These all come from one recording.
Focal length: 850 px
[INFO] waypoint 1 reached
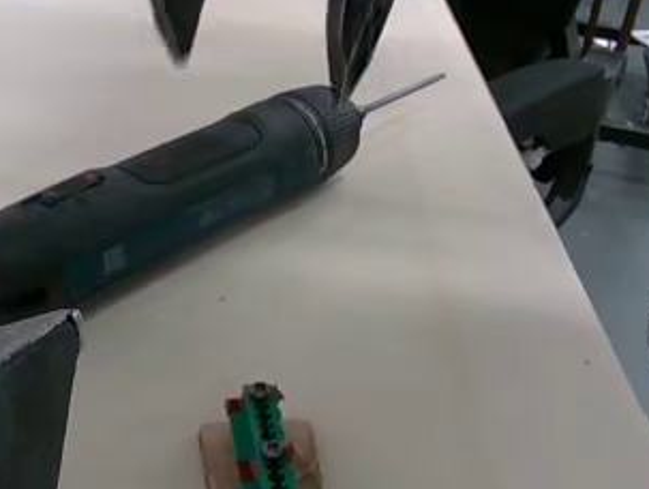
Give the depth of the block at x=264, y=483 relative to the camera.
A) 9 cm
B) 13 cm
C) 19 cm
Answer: C
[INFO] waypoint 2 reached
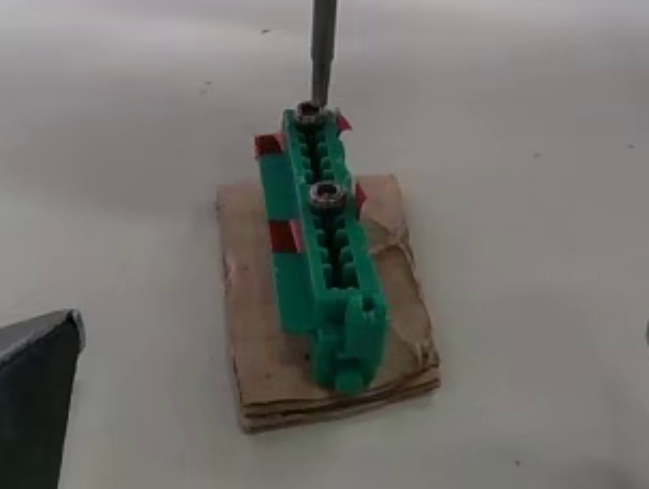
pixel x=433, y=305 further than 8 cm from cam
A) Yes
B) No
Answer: A
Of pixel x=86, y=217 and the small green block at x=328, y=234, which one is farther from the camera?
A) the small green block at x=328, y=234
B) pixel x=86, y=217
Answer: B
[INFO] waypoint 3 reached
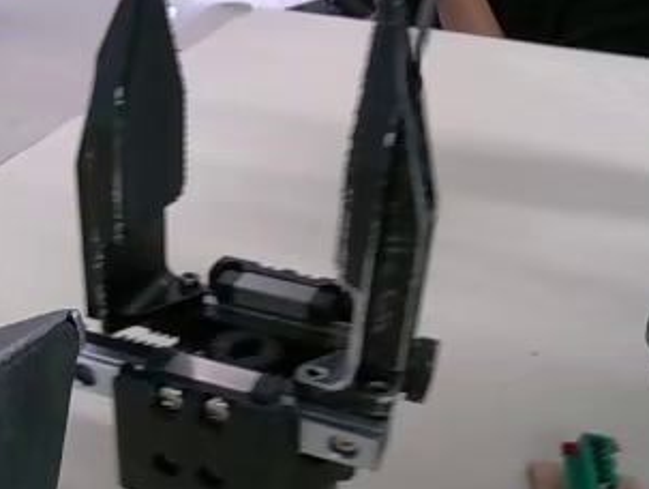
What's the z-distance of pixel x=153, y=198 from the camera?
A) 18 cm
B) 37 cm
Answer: A
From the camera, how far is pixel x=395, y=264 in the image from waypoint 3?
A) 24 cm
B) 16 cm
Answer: B
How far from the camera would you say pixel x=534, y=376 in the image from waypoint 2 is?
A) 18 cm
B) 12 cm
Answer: B
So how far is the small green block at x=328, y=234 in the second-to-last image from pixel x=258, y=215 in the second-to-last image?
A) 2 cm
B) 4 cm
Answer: A
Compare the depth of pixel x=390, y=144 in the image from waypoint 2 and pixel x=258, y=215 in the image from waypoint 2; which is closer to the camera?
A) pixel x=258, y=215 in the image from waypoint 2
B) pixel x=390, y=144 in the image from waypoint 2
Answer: A
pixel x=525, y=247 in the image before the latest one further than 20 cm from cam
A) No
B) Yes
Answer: A
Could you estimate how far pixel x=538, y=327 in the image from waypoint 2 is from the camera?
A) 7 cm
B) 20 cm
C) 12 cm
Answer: C
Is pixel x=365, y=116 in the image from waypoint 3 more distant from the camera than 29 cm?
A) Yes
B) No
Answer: B
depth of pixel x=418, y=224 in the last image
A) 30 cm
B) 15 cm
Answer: B
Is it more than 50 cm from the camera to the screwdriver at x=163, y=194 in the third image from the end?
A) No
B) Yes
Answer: A
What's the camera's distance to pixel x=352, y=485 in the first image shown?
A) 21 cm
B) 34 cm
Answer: A
